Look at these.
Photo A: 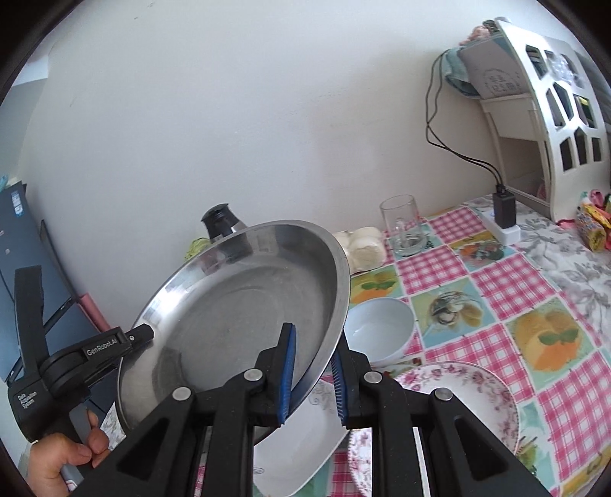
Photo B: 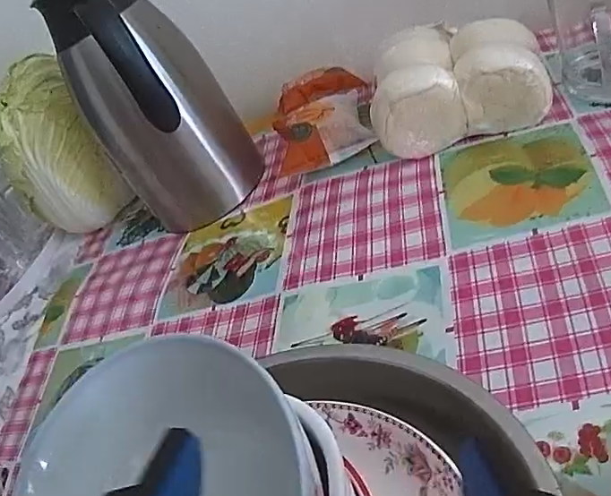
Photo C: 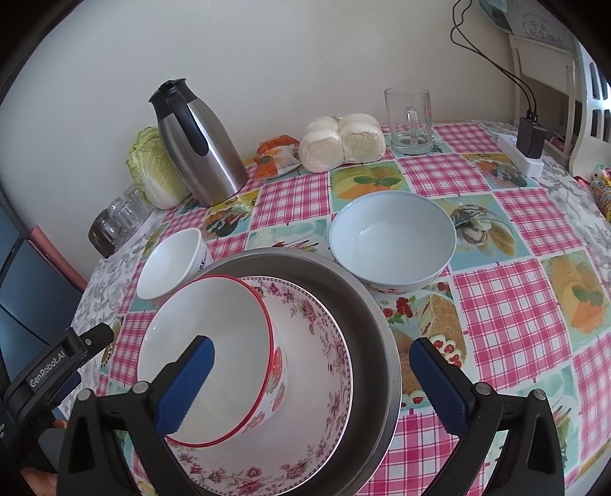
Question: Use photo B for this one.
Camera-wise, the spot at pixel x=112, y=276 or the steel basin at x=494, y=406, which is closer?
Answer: the steel basin at x=494, y=406

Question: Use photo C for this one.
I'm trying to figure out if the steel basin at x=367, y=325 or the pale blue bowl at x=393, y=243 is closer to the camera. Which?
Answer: the steel basin

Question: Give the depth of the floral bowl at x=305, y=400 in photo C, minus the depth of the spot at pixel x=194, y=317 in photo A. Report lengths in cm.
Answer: -5.1 cm

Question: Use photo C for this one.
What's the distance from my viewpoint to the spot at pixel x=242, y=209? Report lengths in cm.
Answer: 38.6 cm

